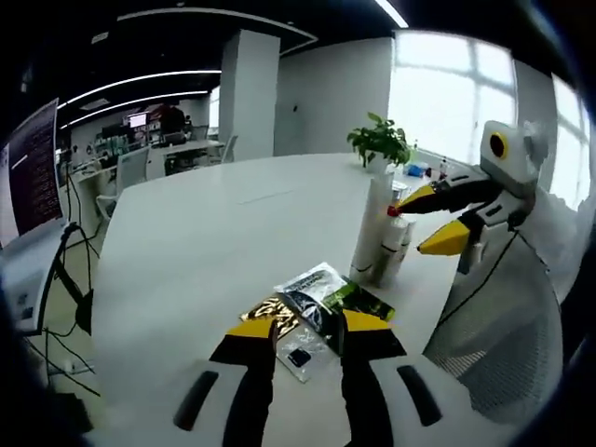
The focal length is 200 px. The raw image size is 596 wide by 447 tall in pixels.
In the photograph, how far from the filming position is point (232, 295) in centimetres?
28.0

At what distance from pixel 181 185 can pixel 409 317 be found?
89.0 centimetres

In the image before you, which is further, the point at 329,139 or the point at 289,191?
the point at 329,139

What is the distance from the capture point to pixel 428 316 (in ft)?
0.81

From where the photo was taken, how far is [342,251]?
400 mm

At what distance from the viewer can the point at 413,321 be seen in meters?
0.24

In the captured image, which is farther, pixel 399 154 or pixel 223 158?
pixel 223 158

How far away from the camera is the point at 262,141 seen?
303.0 centimetres

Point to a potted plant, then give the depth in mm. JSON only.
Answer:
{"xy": [380, 140], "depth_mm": 974}

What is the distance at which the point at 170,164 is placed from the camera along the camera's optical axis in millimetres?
2851

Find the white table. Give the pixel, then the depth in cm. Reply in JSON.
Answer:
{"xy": [205, 233], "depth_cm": 42.7}

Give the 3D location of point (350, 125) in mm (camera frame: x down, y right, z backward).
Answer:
(-1479, 724, -2654)

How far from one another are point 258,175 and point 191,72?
481.0cm

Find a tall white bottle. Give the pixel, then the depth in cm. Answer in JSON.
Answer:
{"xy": [372, 223], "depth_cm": 26.2}

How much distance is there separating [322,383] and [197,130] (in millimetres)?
4149

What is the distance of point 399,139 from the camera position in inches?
39.03

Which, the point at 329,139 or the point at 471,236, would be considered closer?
the point at 471,236

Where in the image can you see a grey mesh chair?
(503,326)

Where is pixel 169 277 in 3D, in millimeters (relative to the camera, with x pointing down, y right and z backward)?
(99, -242, -289)

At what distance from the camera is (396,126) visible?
223.3 centimetres

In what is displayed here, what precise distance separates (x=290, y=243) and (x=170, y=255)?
0.26 m
